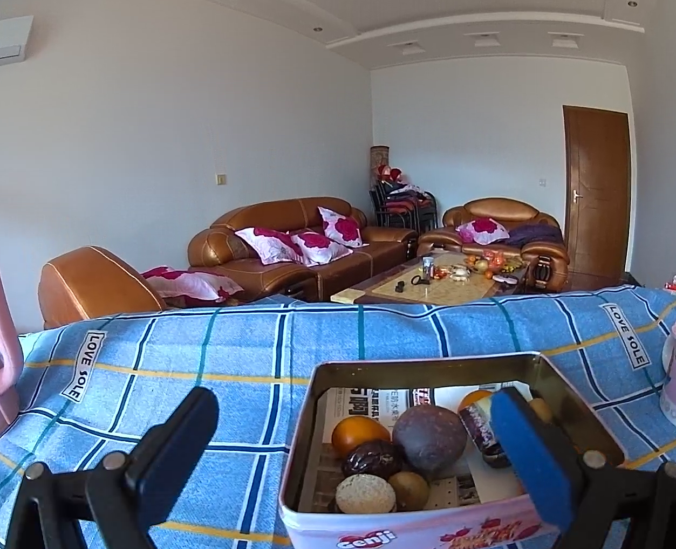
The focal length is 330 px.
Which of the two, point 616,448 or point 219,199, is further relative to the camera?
point 219,199

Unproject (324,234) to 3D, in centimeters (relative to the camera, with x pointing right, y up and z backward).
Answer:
(-12.5, 36.9, -302.3)

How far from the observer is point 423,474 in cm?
17.9

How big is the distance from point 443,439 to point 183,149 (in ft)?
8.840

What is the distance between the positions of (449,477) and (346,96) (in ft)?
14.642

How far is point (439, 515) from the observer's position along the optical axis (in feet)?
0.380

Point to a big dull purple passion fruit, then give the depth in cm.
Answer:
[429, 438], 17.6 cm

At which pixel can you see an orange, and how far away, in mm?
(359, 433), 202 mm

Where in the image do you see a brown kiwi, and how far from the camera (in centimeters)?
(407,489), 15.9 centimeters

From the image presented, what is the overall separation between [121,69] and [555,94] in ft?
14.950

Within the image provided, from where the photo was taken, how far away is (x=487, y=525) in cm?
11.6

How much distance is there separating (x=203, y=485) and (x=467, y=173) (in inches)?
171.08

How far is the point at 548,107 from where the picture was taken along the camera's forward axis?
312.3 centimetres

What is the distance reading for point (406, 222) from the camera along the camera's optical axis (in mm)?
3873

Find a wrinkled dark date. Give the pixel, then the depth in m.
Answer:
[370,458], 0.172 m

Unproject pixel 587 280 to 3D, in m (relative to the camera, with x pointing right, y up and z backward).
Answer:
(2.927, -0.024, -3.081)

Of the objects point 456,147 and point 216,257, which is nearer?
point 216,257

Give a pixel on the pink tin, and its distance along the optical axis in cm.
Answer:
(417, 536), 11.9 cm

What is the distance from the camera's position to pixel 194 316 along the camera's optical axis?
1.112ft

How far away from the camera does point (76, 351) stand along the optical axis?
29.4 cm

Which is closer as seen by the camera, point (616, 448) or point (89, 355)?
point (616, 448)

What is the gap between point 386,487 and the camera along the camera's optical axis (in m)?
0.152

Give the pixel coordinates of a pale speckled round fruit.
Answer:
(366,494)
